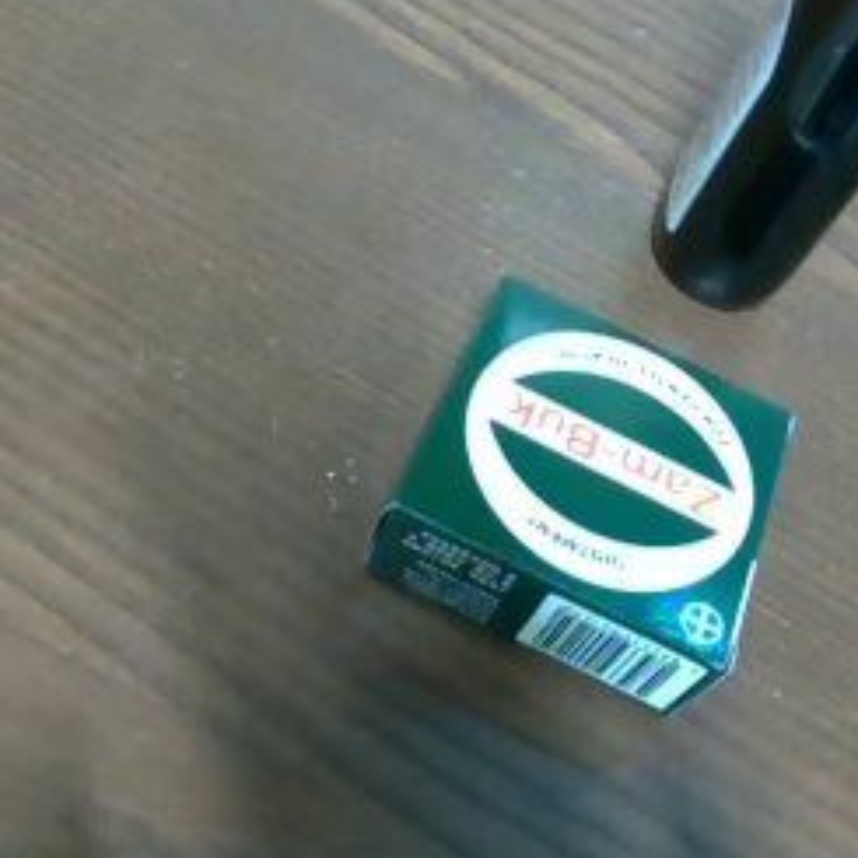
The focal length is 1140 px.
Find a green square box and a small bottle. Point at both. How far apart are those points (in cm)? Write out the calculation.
Green square box: at (579, 513), depth ≈ 20.0 cm
Small bottle: at (828, 89), depth ≈ 21.8 cm
Offset in the image plane ≈ 9.7 cm
Depth offset = 21.8 − 20.0 = 1.8 cm
Straight-line distance = √(offset in the image plane² + depth offset²) = √(9.7² + 1.8²) = 9.9 cm
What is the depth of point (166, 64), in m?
0.267
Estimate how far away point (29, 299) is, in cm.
22.6
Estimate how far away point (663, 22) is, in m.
0.319
